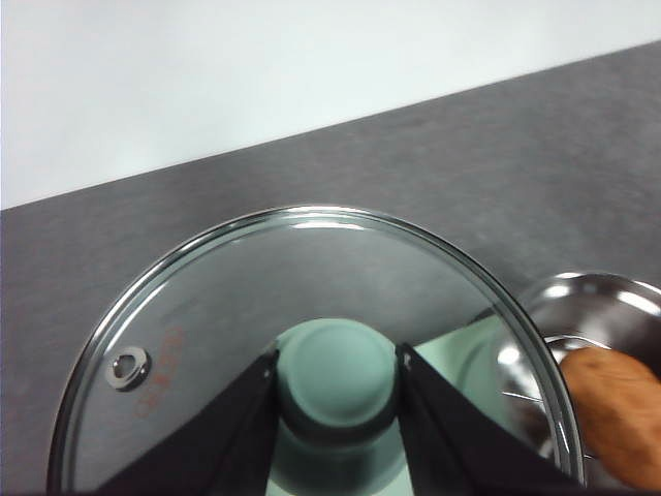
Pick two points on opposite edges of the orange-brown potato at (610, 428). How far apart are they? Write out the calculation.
True span ≈ 7.4 cm
Edges: (610, 350), (610, 472)
Span in pixels = 472 - 350 = 122 px
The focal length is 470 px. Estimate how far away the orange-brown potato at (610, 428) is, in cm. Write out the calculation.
Depth = focal length · true span / span in pixels = 470 · 7.4 / 122 = 28.5 cm
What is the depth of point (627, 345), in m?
0.329
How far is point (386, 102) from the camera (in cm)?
60.2
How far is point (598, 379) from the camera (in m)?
0.294
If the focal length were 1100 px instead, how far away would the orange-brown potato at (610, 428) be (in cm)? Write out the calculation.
Depth = focal length · true span / span in pixels = 1100 · 7.4 / 122 = 66.7 cm
